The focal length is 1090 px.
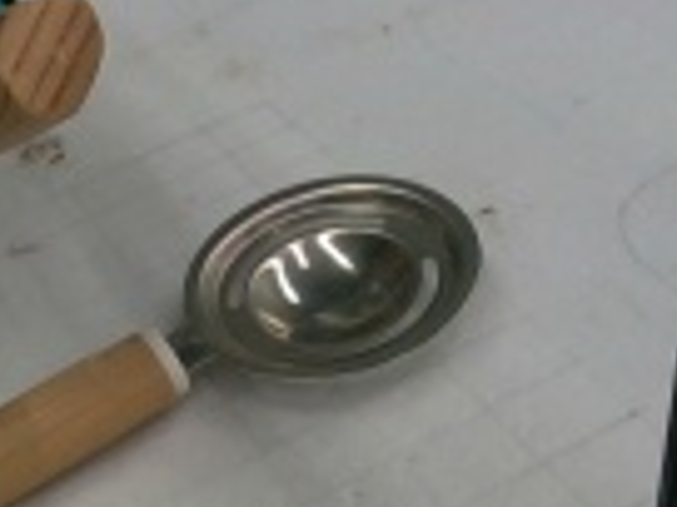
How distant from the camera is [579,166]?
0.310m

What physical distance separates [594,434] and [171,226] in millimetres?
141

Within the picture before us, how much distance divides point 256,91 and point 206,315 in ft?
0.419

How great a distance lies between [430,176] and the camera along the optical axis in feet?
1.039

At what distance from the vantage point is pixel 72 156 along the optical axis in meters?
0.359

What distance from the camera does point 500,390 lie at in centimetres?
24.9

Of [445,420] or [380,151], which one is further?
[380,151]

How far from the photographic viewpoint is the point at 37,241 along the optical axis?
32.4 centimetres

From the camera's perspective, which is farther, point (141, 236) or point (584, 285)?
point (141, 236)

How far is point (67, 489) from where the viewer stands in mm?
242

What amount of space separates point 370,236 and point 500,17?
0.134 metres

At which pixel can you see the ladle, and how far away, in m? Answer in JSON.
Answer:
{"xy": [336, 280], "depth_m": 0.273}

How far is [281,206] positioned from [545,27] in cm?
12.8

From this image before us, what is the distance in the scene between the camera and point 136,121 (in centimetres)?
37.1

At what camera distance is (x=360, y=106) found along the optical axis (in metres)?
0.354

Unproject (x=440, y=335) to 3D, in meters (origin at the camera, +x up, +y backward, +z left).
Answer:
(-0.020, -0.265, -0.024)

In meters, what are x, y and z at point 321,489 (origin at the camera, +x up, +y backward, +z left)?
(-0.051, -0.232, 0.004)

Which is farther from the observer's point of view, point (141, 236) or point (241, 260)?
point (141, 236)
